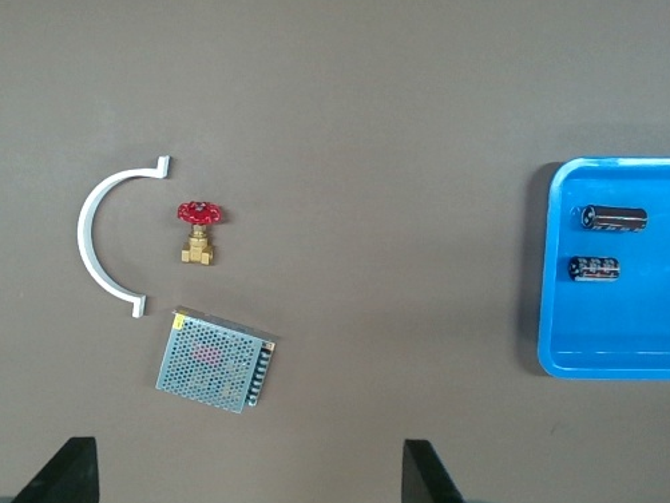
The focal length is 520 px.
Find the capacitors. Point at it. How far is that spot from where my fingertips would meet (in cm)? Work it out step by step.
Where the fingertips would meet: at (249, 467), depth ≈ 16.4 cm
Capacitors: at (594, 269), depth ≈ 60.5 cm
Ahead = object depth - fingertip depth = 60.5 - 16.4 = 44.1 cm
Right of the fingertips ≈ 37.7 cm
Down from the fingertips ≈ -6.5 cm
Total distance = sqrt(ahead^2 + right^2 + down^2) = sqrt(44.1^2 + 37.7^2 + (-6.5)^2) = 58.4 cm
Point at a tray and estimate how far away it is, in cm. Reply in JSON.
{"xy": [626, 347], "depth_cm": 64.6}
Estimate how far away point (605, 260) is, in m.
0.608
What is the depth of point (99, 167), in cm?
63.4
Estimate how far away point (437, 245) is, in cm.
63.7
